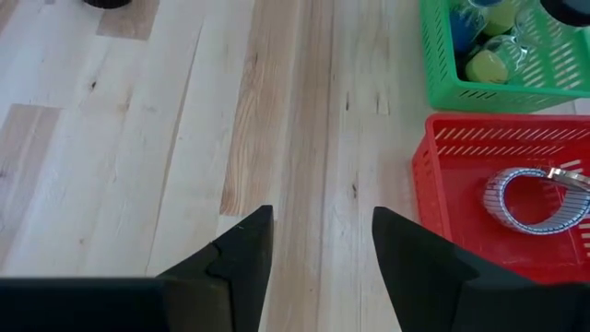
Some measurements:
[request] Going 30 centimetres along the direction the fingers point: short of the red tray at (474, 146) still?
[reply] No.
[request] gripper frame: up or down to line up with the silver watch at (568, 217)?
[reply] Down.
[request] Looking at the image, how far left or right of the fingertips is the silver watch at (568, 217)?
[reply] 19.0 centimetres right.
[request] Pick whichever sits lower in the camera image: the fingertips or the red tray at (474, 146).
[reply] The fingertips.
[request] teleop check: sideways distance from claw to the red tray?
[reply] 12.8 centimetres right.
